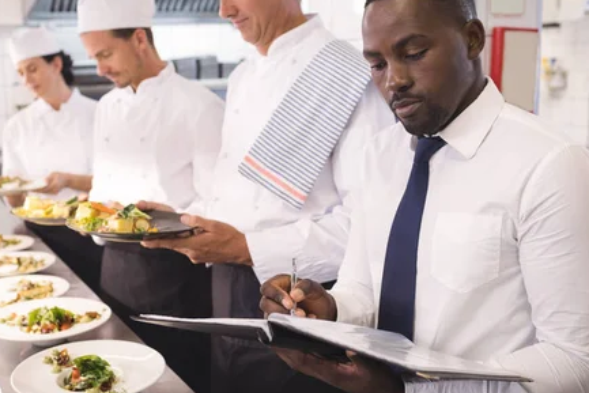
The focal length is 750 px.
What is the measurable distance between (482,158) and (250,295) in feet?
3.99

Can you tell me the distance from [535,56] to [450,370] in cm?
188

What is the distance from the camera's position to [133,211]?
2428mm

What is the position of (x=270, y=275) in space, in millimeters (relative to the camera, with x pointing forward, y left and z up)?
(2304, 76, -243)

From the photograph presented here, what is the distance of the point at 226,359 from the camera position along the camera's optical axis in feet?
8.19

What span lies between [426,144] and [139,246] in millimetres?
1820

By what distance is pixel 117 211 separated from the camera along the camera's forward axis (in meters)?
2.56

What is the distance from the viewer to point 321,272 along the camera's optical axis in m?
2.30

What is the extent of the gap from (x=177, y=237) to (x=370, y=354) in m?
1.26

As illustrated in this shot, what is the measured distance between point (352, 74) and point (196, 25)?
440 cm

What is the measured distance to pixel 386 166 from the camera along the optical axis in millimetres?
1644

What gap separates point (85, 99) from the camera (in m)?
4.56

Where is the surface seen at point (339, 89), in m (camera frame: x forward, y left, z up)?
(2.19, -0.13, 0.32)

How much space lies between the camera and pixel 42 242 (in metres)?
3.45

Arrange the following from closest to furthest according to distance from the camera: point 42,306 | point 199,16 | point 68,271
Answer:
point 42,306
point 68,271
point 199,16

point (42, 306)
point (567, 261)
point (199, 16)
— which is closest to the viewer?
point (567, 261)

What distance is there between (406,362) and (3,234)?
283cm

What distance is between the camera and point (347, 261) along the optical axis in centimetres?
175

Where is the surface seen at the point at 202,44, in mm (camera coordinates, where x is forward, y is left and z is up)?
(6455, 805, 1325)

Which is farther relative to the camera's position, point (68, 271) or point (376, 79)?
point (68, 271)

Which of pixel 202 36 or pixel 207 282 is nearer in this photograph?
pixel 207 282

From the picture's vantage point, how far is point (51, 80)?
4.52m

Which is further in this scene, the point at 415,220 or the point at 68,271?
the point at 68,271
